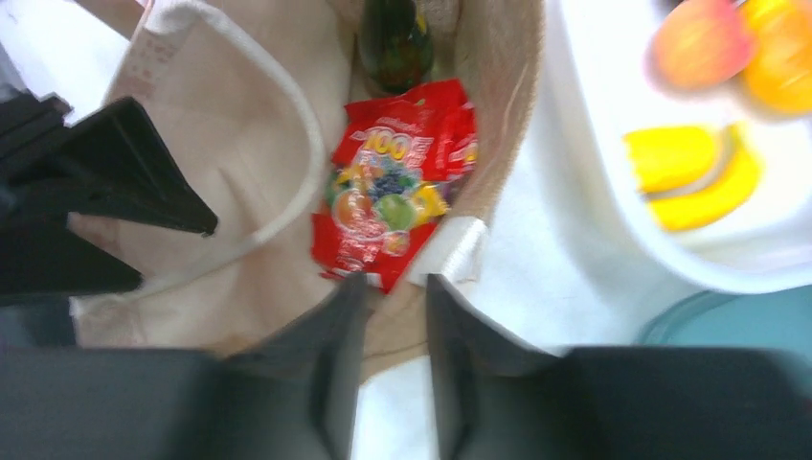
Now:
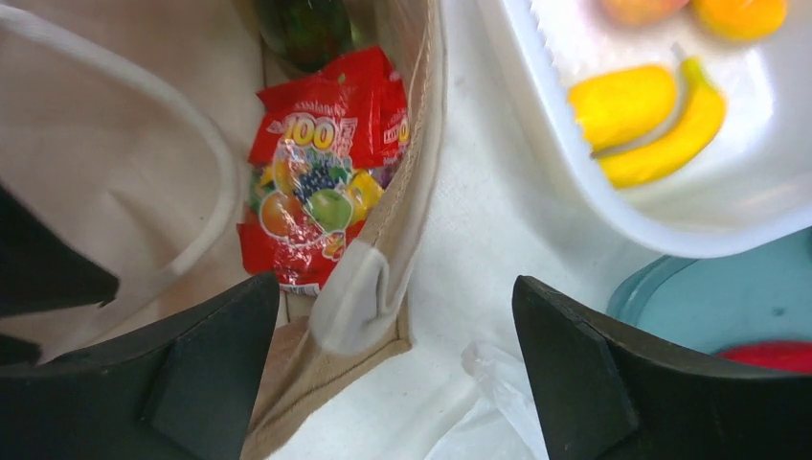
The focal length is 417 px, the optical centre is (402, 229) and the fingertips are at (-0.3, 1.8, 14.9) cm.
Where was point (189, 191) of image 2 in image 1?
[275, 180]
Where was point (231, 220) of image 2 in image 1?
[308, 207]
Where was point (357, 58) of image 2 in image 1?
[437, 87]
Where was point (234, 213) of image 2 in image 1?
[312, 201]
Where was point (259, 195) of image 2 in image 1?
[336, 190]
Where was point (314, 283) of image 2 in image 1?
[375, 272]
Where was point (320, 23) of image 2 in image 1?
[413, 54]
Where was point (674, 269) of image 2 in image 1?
[707, 306]
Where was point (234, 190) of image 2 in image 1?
[318, 179]
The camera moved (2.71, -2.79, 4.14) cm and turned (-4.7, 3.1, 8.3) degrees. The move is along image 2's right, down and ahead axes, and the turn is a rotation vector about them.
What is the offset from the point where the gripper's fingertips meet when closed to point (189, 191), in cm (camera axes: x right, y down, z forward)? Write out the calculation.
Match in image 1: (275, 180)
Lens distortion: small
Corrected for the turn = (275, 180) rotated by (4.7, -3.1, -8.3) degrees = (240, 165)
Shift in x = 240 - 189 = 51 px
Pixels from centre = 240 - 402 = -162 px
Depth = (focal length × move right - pixels from centre × move ahead) / shift = (417 × 2.71 - (-162) × 4.14) / 51 = (1130.07 - (-670.68)) / 51 = 1800.75 / 51 = 35.3 cm
Right of the camera ≈ -18.2 cm
Down from the camera ≈ -3.3 cm
From the fingertips = (right, down, depth) - fingertips = (-18.2, -3.3, 35.3) - (-0.3, 1.8, 14.9) = (-17.9, -5.1, 20.4) cm
Between the fingers? no
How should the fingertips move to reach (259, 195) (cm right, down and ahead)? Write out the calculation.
Match in image 1: (336, 190)
Lens distortion: small
Corrected for the turn = (336, 190) rotated by (4.7, -3.1, -8.3) degrees = (304, 167)
Shift in x = 304 - 259 = 45 px
Pixels from centre = 304 - 402 = -98 px
Depth = (focal length × move right - pixels from centre × move ahead) / shift = (417 × 2.71 - (-98) × 4.14) / 45 = (1130.07 - (-405.72)) / 45 = 1535.79 / 45 = 34.1 cm
Right of the camera = (x - centre x) × depth / focal length = (259 - 402) × 34.1 / 417 = -11.7 cm
Down from the camera = (y - centre y) × depth / focal length = (195 - 229) × 34.1 / 417 = -2.8 cm
From the fingertips = (right, down, depth) - fingertips = (-11.7, -2.8, 34.1) - (-0.3, 1.8, 14.9) = (-11.4, -4.6, 19.2) cm
Between the fingers? no
